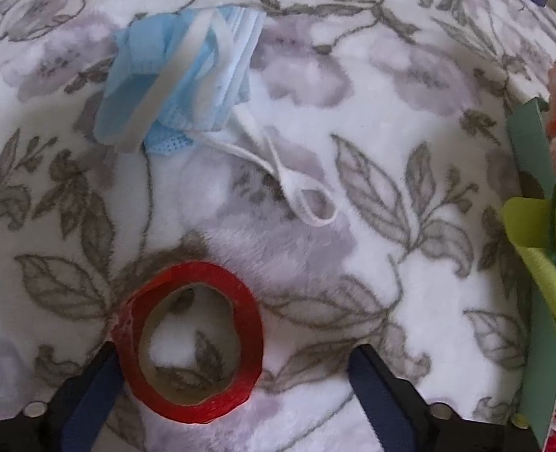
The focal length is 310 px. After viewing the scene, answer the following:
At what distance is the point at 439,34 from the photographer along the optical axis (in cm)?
16.5

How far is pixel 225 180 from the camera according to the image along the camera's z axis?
0.416ft

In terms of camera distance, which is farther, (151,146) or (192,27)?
(151,146)

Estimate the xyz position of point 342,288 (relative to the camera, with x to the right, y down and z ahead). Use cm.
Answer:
(2.6, 2.4, 12.1)

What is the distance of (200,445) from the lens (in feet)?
0.330

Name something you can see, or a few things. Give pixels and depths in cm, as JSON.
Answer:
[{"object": "red tape roll", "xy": [196, 343], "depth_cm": 11.1}]

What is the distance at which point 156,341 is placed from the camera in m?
0.109

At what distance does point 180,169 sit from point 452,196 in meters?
0.127

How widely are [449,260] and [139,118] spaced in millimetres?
135

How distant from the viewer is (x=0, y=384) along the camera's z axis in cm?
9.3

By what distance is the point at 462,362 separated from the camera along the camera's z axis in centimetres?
11.8

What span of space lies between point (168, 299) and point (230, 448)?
6.7 cm

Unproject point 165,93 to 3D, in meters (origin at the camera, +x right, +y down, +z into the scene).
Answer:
(-0.030, -0.038, 0.079)

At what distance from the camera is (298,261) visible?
0.400ft

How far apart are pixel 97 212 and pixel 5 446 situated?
10.2 centimetres

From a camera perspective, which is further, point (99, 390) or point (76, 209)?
point (76, 209)

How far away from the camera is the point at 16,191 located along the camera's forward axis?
0.118 meters

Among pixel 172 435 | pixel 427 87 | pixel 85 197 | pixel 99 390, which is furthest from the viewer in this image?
pixel 427 87
